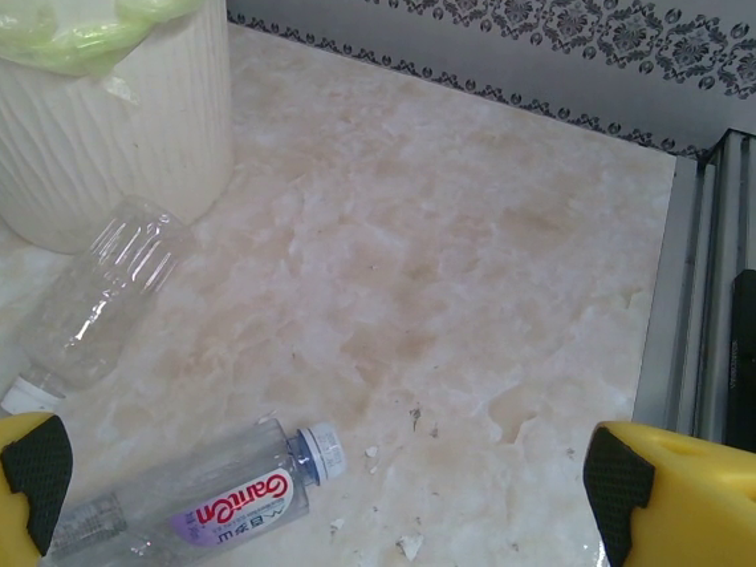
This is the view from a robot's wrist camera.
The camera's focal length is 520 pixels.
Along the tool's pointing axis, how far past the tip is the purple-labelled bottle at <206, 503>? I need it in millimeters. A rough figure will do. ~112 millimetres.
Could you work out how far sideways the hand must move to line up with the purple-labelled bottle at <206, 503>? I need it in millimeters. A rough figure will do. Left: 61 millimetres.
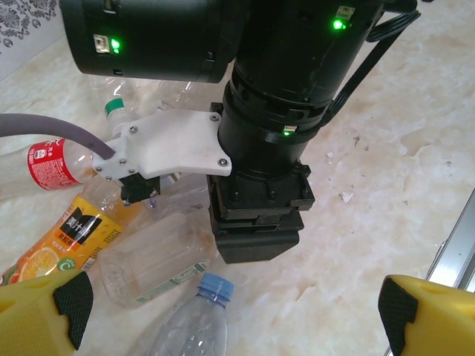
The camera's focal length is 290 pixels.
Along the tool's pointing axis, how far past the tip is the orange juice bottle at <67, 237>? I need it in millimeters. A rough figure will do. ~161 millimetres.
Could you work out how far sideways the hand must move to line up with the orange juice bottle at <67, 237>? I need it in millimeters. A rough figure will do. Left: 165 millimetres.
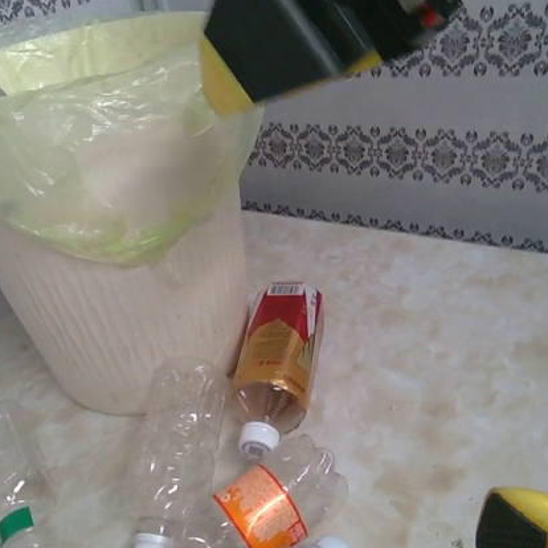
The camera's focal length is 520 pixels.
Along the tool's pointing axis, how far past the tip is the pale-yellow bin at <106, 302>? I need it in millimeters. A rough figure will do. ~296 millimetres.
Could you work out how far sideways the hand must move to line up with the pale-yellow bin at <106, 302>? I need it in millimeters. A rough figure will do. Left: 87 millimetres.
